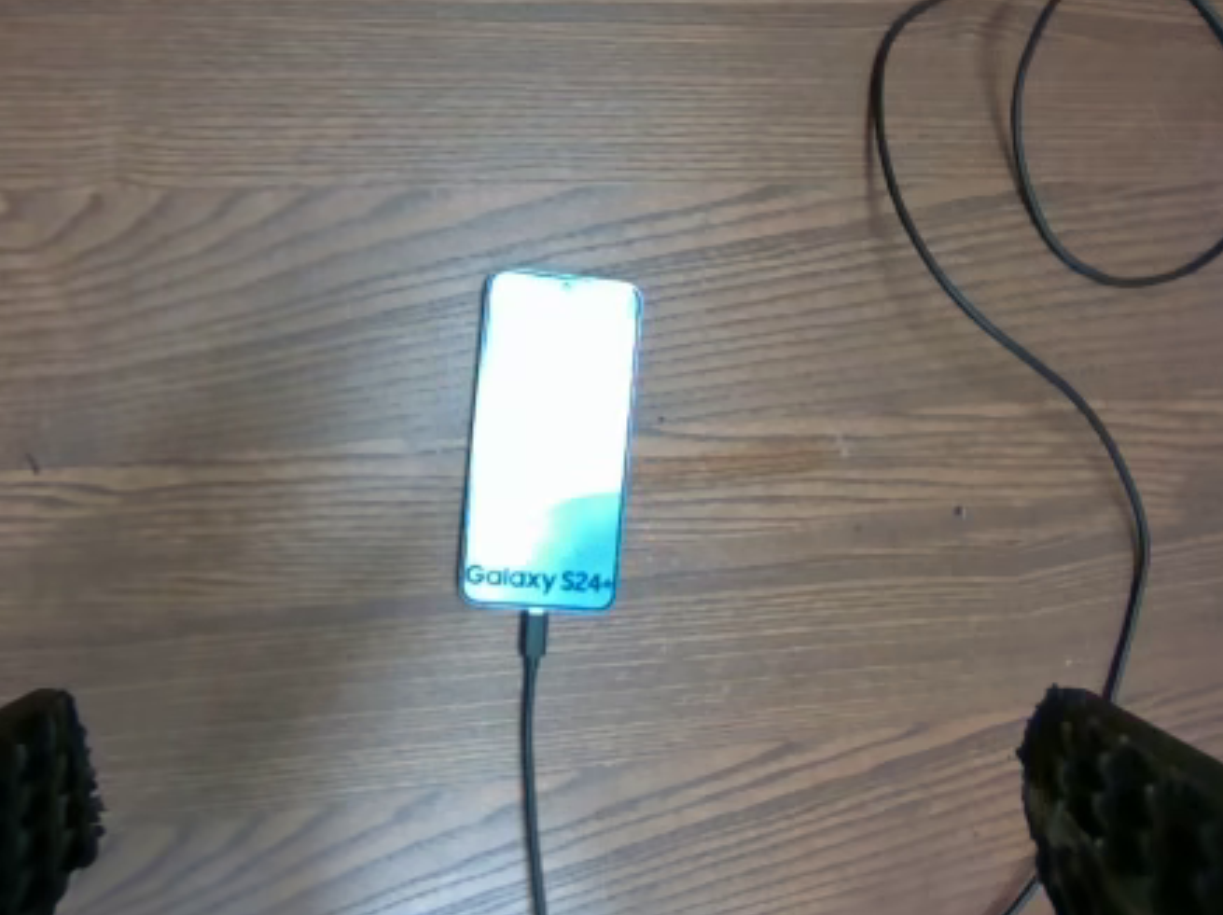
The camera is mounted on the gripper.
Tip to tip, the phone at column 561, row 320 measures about 15.8 centimetres.
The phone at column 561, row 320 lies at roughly 43.6 centimetres from the camera.
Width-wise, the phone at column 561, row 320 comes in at 7.7 centimetres.
